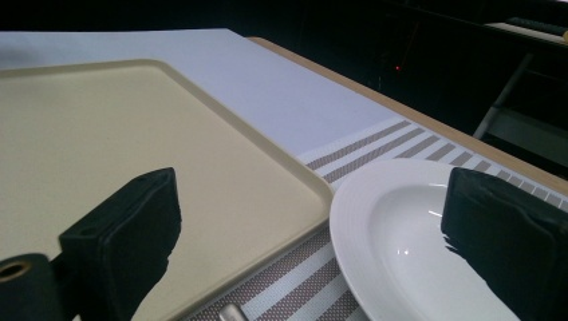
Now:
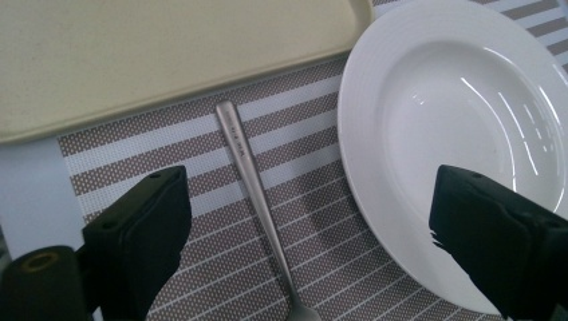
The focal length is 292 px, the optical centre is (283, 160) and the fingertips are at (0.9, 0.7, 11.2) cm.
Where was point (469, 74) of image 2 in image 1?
[432, 206]
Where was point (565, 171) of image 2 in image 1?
out of view
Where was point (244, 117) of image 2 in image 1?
[251, 316]
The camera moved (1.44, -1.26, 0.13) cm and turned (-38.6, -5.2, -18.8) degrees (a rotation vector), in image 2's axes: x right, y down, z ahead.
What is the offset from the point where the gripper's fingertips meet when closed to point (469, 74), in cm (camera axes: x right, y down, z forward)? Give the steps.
Same point in image 1: (432, 206)
Lens distortion: small, but there's too little parallax to triangulate reliably
Depth by eye: about 22.5 cm
Right of the camera: about 14.5 cm
Down from the camera: about -6.7 cm
From the fingertips = (right, down, depth) - fingertips = (14.5, -6.7, 22.5) - (0.9, 0.7, 11.2) = (13.6, -7.4, 11.3) cm
Between the fingers? no
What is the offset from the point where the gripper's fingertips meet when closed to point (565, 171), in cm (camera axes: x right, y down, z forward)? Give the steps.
Same point in image 1: out of view, so can't triangulate
Depth by eye: about 20.7 cm
Right of the camera: about 20.2 cm
Down from the camera: about 0.8 cm
From the fingertips = (right, down, depth) - fingertips = (20.2, 0.8, 20.7) - (0.9, 0.7, 11.2) = (19.3, 0.1, 9.5) cm
Between the fingers? no
